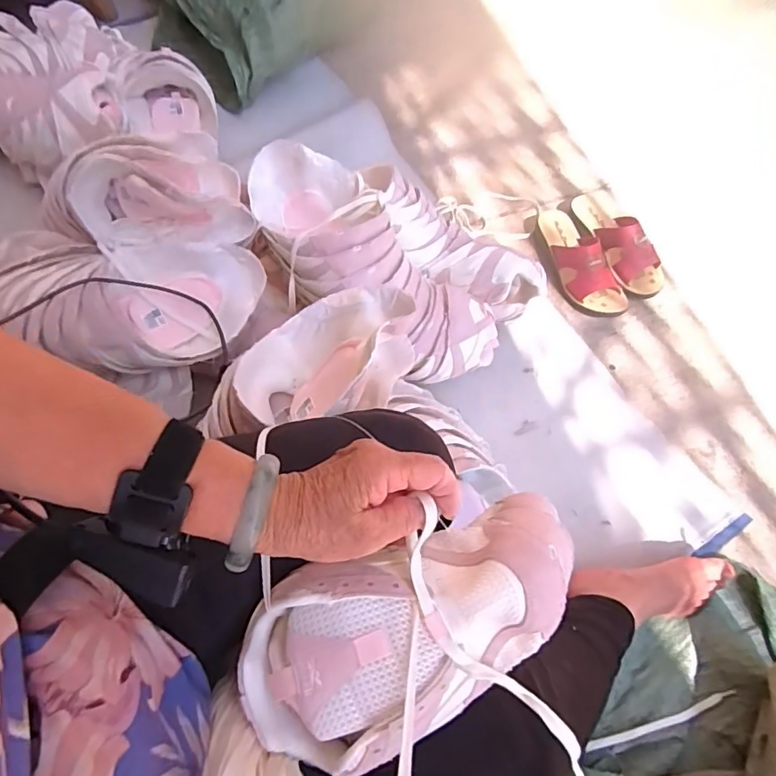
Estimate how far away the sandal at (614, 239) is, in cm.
91.4
